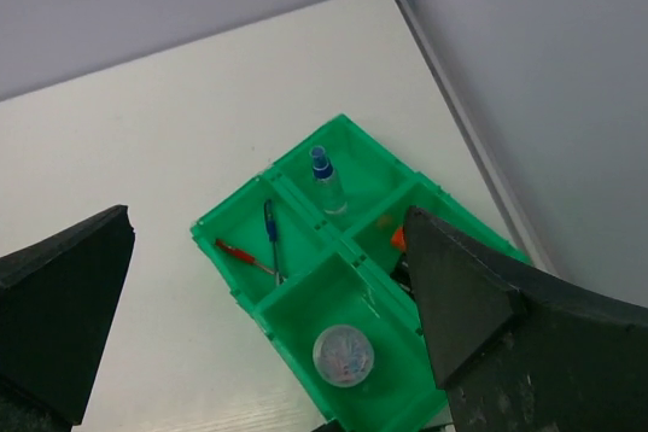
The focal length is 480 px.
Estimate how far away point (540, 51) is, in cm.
47.8
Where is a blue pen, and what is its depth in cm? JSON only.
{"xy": [272, 237], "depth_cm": 61.3}
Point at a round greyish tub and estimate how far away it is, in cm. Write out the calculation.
Location: (344, 355)
Edges: (325, 329), (360, 381)
Span in pixels = sqrt((360 - 325)^2 + (381 - 329)^2) = 63 px
Real span: about 5.9 cm
Distance from the camera = focal length * real span / span in pixels = 480 * 5.9 / 63 = 45.0 cm
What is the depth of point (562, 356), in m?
0.064
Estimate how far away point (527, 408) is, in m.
0.074
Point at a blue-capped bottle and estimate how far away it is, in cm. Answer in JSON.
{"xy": [326, 179], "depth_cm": 54.4}
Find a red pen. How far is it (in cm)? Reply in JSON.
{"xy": [241, 256], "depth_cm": 60.8}
